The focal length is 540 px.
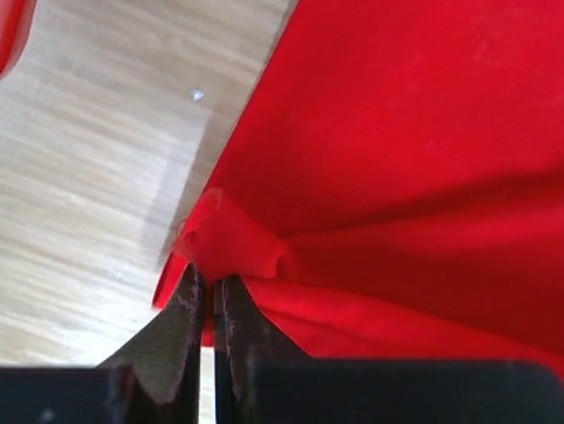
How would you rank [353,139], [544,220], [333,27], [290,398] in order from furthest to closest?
[544,220]
[353,139]
[333,27]
[290,398]

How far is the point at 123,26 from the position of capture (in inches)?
6.73

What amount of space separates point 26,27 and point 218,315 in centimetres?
7.1

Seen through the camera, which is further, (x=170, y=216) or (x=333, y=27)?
(x=170, y=216)

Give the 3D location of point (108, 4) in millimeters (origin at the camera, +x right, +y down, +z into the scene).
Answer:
(-56, -67, 167)

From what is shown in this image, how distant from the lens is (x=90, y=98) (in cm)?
18.2

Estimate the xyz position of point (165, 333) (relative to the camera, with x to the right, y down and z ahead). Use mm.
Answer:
(-20, 21, 92)

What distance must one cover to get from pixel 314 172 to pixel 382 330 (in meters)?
0.088

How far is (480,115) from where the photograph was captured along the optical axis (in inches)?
7.81

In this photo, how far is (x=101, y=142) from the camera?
0.191m

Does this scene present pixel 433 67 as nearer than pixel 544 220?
Yes

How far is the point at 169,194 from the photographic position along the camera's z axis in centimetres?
20.5

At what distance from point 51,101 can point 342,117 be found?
10.4cm

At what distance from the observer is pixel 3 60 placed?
100 millimetres

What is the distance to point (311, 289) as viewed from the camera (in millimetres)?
230

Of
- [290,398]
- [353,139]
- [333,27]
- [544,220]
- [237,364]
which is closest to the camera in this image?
[290,398]

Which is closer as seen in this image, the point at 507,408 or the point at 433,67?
the point at 507,408

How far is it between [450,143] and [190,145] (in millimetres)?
95

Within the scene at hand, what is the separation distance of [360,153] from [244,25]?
0.207 feet

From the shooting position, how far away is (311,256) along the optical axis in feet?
0.735

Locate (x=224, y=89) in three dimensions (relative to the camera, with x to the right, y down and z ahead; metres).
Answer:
(-0.020, -0.043, 0.185)

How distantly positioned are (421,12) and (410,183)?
63 millimetres

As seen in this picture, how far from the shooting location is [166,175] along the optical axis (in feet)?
0.657
